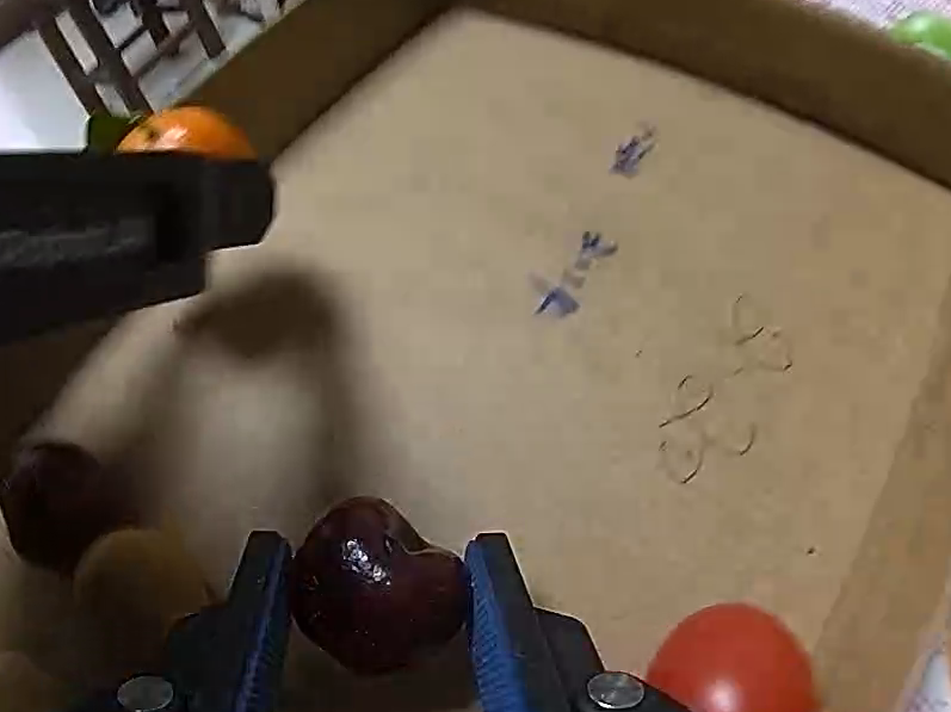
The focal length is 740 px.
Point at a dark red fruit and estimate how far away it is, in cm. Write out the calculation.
Pixel: (376, 596)
Edge pixels: (305, 536), (441, 643)
Size in pixels = sqrt((441 - 305)^2 + (643 - 536)^2) = 173 px
Real size: about 2.8 cm
Distance from the camera = focal length * real size / size in pixels = 740 * 2.8 / 173 = 12.0 cm
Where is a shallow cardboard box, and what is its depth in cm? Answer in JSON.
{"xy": [827, 187], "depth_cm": 16.8}
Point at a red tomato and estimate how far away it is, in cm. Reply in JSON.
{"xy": [734, 667], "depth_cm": 9.5}
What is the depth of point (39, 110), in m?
2.04
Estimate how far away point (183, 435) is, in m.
0.18
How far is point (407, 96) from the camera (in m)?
0.23
